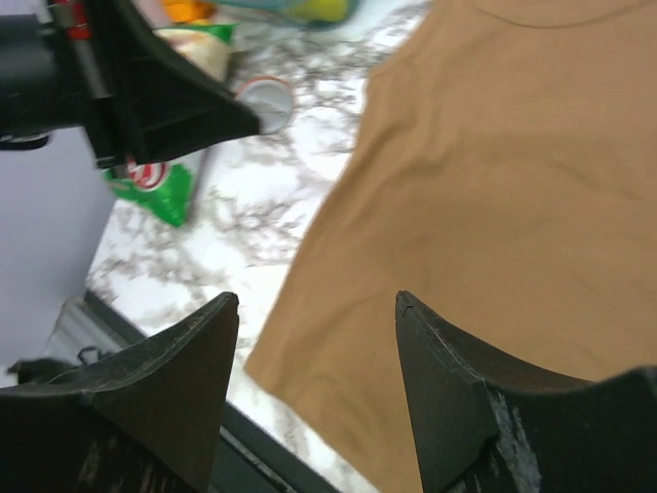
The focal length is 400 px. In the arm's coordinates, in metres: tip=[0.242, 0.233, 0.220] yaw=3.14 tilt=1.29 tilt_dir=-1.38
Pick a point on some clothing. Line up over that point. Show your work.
Clothing: at (494, 195)
Spot straight below the gripper: (470, 349)
Error right in the image ~ 0.036 m
Error up in the image ~ 0.117 m
Image right, in the arm's axes = (cos(yaw), sin(yaw)) = (cos(3.14), sin(3.14)) = (-1.000, 0.002)
Image up, in the arm's axes = (-sin(yaw), cos(yaw)) = (-0.002, -1.000)
Move = error right * image right + error up * image up = 0.036 * (-1.000, 0.002) + 0.117 * (-0.002, -1.000) = (-0.036, -0.117) m
New position = tip + move = (0.242, 0.233) + (-0.036, -0.117) = (0.206, 0.116) m
Distance to move = sqrt((-0.036)**2 + (-0.117)**2) = 0.122 m
Lined up to begin with (within 0.02 m)? 0.122 >= 0.02, so no
